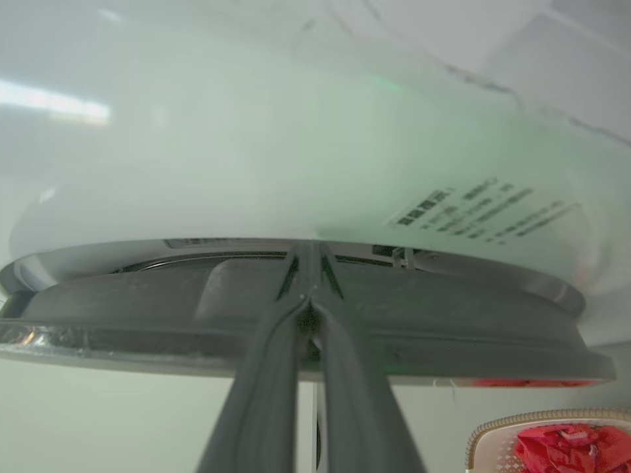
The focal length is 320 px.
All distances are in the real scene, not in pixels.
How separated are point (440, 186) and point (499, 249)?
48 mm

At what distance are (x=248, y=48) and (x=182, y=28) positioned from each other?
1.2cm

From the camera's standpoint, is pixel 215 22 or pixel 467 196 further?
pixel 467 196

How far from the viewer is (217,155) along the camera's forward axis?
0.088 m

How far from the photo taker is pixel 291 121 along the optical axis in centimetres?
7.9

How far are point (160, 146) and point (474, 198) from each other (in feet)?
0.313

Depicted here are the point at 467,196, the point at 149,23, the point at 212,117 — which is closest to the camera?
the point at 149,23

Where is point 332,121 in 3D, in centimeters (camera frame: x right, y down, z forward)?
(0.4, -2.8, 8.0)

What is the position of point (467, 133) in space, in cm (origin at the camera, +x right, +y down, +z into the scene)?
(4.0, -2.7, 8.7)

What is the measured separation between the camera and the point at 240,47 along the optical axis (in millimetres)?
62

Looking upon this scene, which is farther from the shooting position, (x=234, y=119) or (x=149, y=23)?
(x=234, y=119)

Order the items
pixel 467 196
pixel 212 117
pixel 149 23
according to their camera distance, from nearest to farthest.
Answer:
pixel 149 23, pixel 212 117, pixel 467 196

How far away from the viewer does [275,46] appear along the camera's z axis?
6.3 centimetres

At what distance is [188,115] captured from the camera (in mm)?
76

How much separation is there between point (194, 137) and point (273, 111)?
0.073ft

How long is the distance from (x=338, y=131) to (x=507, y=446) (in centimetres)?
60.4

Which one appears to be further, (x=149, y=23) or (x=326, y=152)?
(x=326, y=152)

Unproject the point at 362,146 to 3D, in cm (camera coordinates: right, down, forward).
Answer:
(1.2, -2.4, 8.7)

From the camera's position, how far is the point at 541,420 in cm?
42.1

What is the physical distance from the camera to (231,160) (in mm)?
89

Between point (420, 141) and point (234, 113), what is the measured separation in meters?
0.048

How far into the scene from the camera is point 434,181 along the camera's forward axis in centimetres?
10.0

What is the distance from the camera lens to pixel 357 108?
77 millimetres
